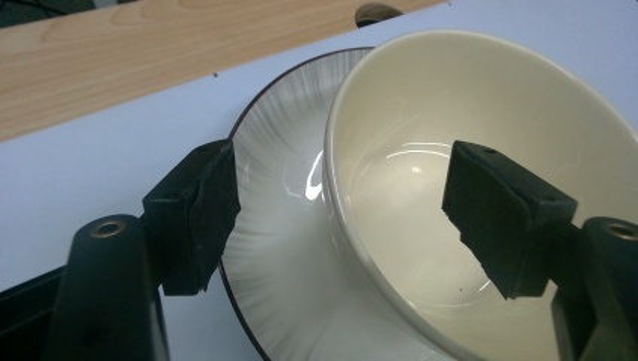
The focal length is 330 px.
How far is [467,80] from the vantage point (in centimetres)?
14.1

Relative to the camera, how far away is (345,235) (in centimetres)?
8.7

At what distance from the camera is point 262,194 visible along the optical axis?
0.148 metres

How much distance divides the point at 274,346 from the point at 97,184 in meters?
0.112

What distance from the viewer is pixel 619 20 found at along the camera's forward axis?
0.952 feet

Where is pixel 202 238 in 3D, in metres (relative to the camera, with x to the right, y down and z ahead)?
(-0.029, 0.014, 0.082)

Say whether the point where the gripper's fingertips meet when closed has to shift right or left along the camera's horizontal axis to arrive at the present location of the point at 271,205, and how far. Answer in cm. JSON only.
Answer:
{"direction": "left", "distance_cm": 2.6}

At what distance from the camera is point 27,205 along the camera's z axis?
0.143 m

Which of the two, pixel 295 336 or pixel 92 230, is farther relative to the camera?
pixel 295 336

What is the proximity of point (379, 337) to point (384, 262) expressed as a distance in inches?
1.31

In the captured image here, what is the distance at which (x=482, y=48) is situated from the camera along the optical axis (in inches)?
5.13

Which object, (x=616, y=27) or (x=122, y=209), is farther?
(x=616, y=27)

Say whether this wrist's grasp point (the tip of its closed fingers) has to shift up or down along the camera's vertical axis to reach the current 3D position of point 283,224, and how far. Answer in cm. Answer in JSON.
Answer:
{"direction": "down", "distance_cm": 2.5}

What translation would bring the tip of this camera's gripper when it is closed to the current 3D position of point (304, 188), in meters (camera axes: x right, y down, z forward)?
(-0.012, 0.009, 0.054)

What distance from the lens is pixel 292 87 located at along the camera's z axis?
0.528 feet

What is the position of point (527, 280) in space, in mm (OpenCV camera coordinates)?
(45, 22, 71)

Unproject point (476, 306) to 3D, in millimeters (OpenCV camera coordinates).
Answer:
(71, 57, 147)

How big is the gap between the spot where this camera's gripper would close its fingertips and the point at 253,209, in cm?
5.0

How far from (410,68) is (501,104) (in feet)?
0.155

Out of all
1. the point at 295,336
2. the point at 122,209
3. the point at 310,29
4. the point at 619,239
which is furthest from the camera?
the point at 310,29

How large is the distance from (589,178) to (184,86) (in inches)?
7.81

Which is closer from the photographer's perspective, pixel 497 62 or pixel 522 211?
pixel 522 211

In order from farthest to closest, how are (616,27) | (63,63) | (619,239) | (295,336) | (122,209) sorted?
(616,27) → (63,63) → (122,209) → (295,336) → (619,239)

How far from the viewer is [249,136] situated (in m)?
0.144

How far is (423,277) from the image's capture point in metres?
0.155

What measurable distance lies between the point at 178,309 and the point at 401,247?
10.4 cm

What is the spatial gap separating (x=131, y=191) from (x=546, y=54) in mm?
305
